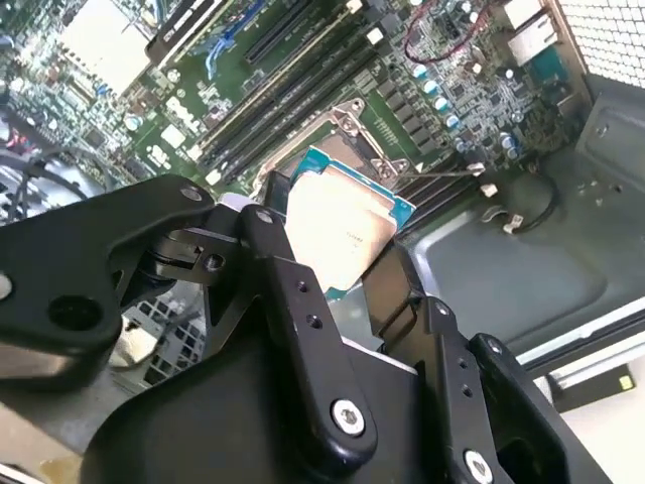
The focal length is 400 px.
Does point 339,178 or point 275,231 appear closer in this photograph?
point 275,231

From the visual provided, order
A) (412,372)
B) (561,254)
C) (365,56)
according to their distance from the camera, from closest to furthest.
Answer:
(412,372) < (561,254) < (365,56)

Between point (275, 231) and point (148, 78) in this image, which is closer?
point (275, 231)

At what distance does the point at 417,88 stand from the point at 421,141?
0.036 meters

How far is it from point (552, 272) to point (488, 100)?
0.124 meters

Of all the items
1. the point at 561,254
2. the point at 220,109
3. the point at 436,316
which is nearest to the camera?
the point at 436,316

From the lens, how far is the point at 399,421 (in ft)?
0.253

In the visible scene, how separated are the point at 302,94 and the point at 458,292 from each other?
168 mm

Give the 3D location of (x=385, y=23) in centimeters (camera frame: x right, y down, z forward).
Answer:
(3.9, -13.3, 24.2)

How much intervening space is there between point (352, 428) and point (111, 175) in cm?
30.1

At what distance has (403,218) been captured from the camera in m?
0.144

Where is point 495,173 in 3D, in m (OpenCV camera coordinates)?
(0.128, -0.050, 0.293)

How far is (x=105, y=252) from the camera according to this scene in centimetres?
7.2

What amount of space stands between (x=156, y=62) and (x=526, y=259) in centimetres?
23.6

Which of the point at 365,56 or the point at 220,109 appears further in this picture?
the point at 220,109

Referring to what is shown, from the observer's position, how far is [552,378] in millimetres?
432

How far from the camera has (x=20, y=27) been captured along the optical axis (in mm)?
250

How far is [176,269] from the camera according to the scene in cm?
9.8

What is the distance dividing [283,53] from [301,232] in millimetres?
163

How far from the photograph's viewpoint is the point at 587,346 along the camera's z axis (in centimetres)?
18.3

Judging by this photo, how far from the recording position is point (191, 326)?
389mm

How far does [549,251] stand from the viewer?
0.236 metres

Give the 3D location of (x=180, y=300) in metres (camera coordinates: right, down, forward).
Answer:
(-0.137, 0.058, 0.387)
